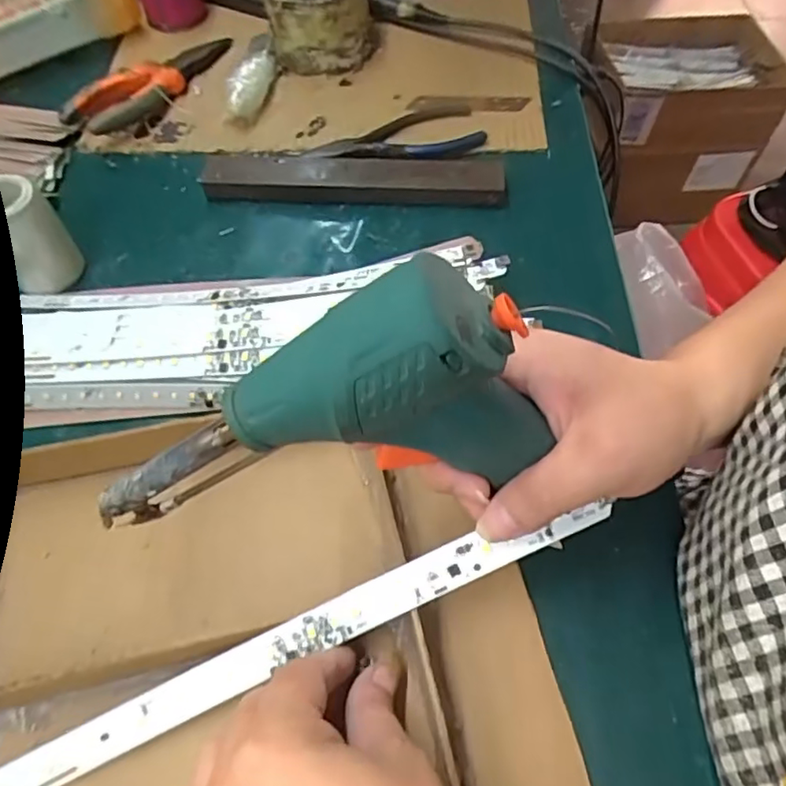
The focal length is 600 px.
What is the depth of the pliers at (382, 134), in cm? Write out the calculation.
Edges: (303, 155), (486, 133)
Actual size across the view ≈ 13.7 cm
Size in the image = √((486 - 303)² + (155 - 133)²) = 184 px
Distance from the camera = focal length · actual size / size in the image = 600 · 13.7 / 184 = 44.7 cm
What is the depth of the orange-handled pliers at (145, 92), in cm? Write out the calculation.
Edges: (64, 105), (222, 55)
Actual size across the view ≈ 13.6 cm
Size in the image = √((222 - 64)² + (105 - 55)²) = 166 px
Distance from the camera = focal length · actual size / size in the image = 600 · 13.6 / 166 = 49.2 cm
